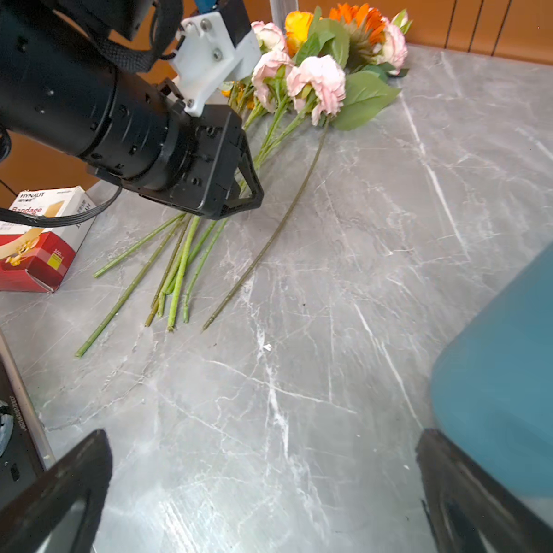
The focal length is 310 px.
What's the distance between the gripper's fingertips and the green stem near <125, 296>?
A. 31 cm B. 15 cm
=> A. 31 cm
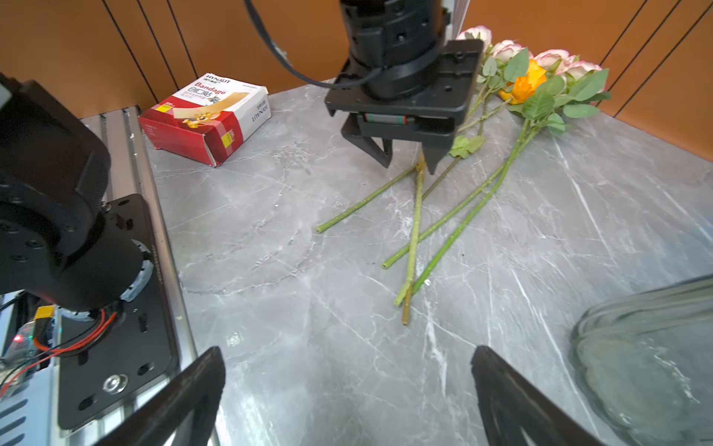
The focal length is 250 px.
What's the distance between the gripper's fingertips and the red bandage box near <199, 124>?
A. 63 cm B. 122 cm C. 32 cm
=> C. 32 cm
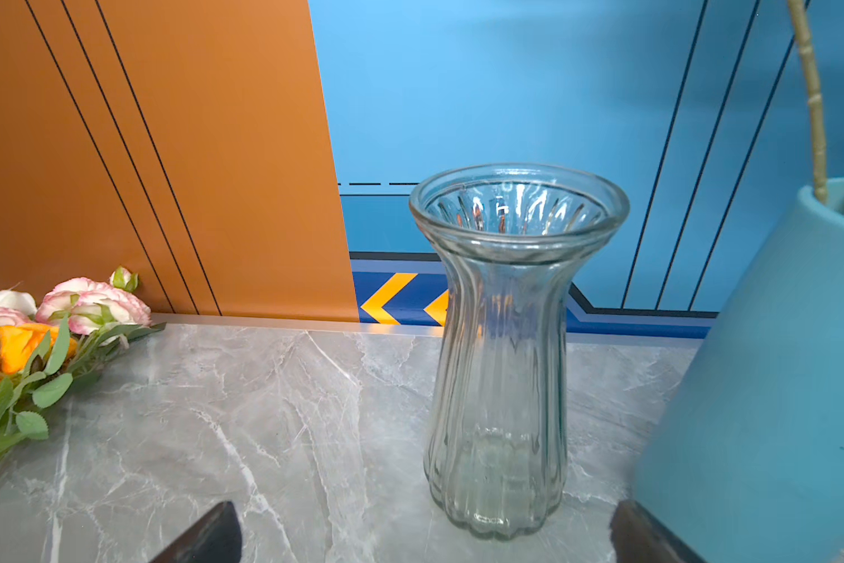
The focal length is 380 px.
What's the distance between the gripper's fingertips and the vase near <555, 219>?
A. 32 cm B. 15 cm C. 4 cm D. 7 cm
=> B. 15 cm
